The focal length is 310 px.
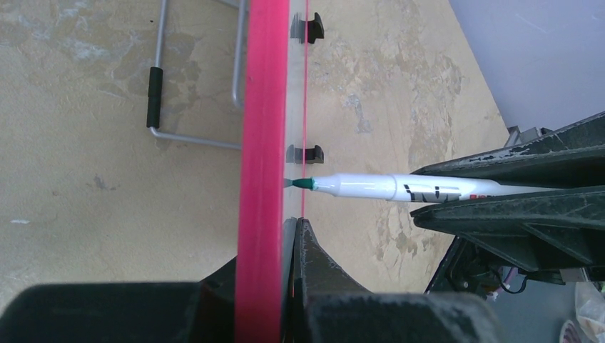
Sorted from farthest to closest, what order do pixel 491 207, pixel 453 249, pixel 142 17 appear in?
pixel 453 249
pixel 142 17
pixel 491 207

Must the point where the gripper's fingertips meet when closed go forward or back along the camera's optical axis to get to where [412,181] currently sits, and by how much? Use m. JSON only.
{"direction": "back", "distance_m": 0.029}

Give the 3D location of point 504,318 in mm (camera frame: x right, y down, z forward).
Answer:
(354, 258, 543)

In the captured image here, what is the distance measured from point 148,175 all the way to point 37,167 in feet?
0.24

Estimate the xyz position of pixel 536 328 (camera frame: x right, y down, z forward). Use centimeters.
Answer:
(45.5, 30.5, 60.1)

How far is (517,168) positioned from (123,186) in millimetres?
268

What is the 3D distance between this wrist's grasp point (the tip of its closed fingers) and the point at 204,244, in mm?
164

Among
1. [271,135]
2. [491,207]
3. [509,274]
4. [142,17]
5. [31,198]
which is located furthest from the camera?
[509,274]

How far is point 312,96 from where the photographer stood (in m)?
0.37

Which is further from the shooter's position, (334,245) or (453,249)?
(453,249)

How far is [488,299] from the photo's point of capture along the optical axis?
0.52m

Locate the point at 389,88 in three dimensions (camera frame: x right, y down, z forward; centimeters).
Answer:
(12.0, -12.6, 44.7)

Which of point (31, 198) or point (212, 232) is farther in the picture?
point (212, 232)

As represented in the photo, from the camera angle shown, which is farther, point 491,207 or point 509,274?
point 509,274

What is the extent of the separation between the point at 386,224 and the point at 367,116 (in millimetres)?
148

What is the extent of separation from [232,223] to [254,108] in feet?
0.82

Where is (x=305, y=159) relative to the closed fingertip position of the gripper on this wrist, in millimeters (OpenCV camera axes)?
(6, -40, 193)

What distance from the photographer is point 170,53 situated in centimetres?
28.2

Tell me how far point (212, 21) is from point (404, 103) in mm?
291

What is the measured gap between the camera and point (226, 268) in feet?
0.28

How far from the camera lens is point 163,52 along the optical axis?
27.9 cm

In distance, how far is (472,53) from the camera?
59.5 cm

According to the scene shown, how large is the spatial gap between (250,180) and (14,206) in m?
0.25

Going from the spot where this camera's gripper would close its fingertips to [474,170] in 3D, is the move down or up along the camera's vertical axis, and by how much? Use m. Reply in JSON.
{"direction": "up", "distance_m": 0.026}

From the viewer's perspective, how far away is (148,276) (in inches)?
9.99

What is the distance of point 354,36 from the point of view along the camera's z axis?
0.42 metres

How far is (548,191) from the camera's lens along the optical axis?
0.11 m
